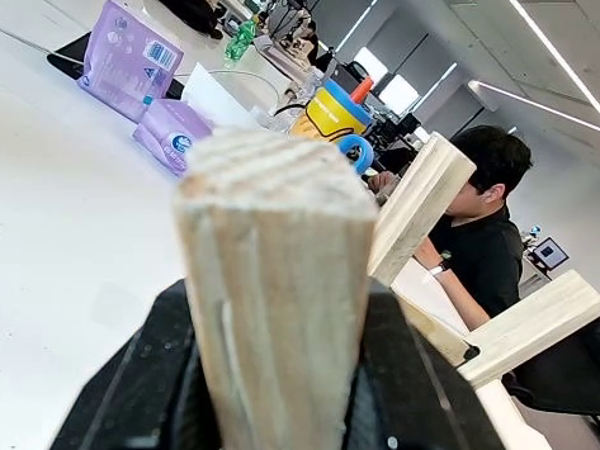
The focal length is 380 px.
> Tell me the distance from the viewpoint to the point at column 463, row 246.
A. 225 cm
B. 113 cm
B
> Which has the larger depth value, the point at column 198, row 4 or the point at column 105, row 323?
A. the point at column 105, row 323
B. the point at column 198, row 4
B
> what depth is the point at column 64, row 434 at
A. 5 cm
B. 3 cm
A
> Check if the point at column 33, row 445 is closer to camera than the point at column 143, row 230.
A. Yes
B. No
A
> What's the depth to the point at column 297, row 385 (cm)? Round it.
6 cm
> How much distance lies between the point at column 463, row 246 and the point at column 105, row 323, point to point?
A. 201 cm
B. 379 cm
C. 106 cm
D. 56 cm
C
